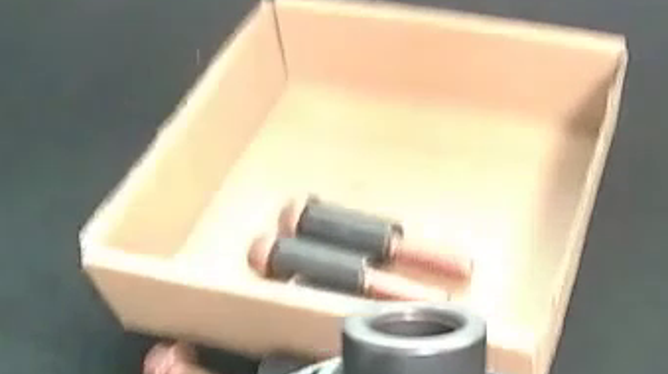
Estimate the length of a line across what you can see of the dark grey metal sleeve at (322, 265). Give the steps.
True size ~ 3.4 cm
Endpoints: (273, 253), (363, 275)
Apparent size = sqrt((363 - 273)**2 + (275 - 253)**2) = 93 px
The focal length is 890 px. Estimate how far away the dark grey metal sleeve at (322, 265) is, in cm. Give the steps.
Distance from the camera = focal length * true size / apparent size = 890 * 3.4 / 93 = 32.5 cm
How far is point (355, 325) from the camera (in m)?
0.119
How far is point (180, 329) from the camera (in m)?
0.304
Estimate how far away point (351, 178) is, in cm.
36.8
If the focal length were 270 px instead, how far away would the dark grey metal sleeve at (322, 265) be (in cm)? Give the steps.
Distance from the camera = focal length * true size / apparent size = 270 * 3.4 / 93 = 9.9 cm
